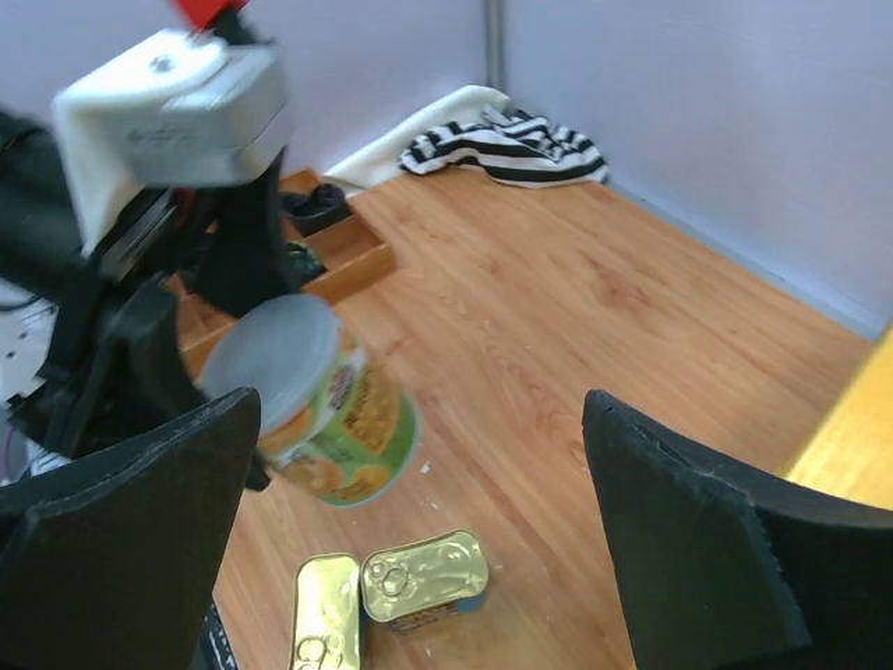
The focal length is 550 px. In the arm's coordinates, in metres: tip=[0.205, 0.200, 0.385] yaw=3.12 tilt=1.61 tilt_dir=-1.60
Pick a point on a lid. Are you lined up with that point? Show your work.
Lid: at (276, 352)
Where the gripper would land if lowered straight down: below the picture
Gap right in the picture: about -0.073 m
Gap up in the picture: about 0.072 m
Picture right, in the arm's axes = (cos(yaw), sin(yaw)) = (cos(3.12), sin(3.12)) = (-1.000, 0.022)
Picture up, in the arm's axes = (-sin(yaw), cos(yaw)) = (-0.022, -1.000)
Move = gap right * picture right + gap up * picture up = -0.073 * (-1.000, 0.022) + 0.072 * (-0.022, -1.000) = (0.071, -0.074) m
Target = tip + move = (0.205, 0.200) + (0.071, -0.074) = (0.276, 0.126) m
Length of the move = sqrt(0.071^2 + (-0.074)^2) = 0.103 m
Lined up (within 0.02 m)? 0.103 >= 0.02, so no
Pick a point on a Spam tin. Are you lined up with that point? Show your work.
Spam tin: at (429, 579)
Where the gripper would land if lowered straight down: below the picture
Gap right in the picture: about -0.030 m
Gap up in the picture: about 0.061 m
Picture right, in the arm's axes = (cos(yaw), sin(yaw)) = (cos(3.12), sin(3.12)) = (-1.000, 0.022)
Picture up, in the arm's axes = (-sin(yaw), cos(yaw)) = (-0.022, -1.000)
Move = gap right * picture right + gap up * picture up = -0.030 * (-1.000, 0.022) + 0.061 * (-0.022, -1.000) = (0.029, -0.062) m
Target = tip + move = (0.205, 0.200) + (0.029, -0.062) = (0.234, 0.138) m
Length of the move = sqrt(0.029^2 + (-0.062)^2) = 0.068 m
Lined up (within 0.02 m)? 0.068 >= 0.02, so no
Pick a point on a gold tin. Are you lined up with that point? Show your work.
Gold tin: at (327, 582)
Where the gripper would land if lowered straight down: below the picture
Gap right in the picture: about -0.114 m
Gap up in the picture: about 0.062 m
Picture right, in the arm's axes = (cos(yaw), sin(yaw)) = (cos(3.12), sin(3.12)) = (-1.000, 0.022)
Picture up, in the arm's axes = (-sin(yaw), cos(yaw)) = (-0.022, -1.000)
Move = gap right * picture right + gap up * picture up = -0.114 * (-1.000, 0.022) + 0.062 * (-0.022, -1.000) = (0.113, -0.065) m
Target = tip + move = (0.205, 0.200) + (0.113, -0.065) = (0.318, 0.135) m
Length of the move = sqrt(0.113^2 + (-0.065)^2) = 0.130 m
Lined up (within 0.02 m)? 0.130 >= 0.02, so no
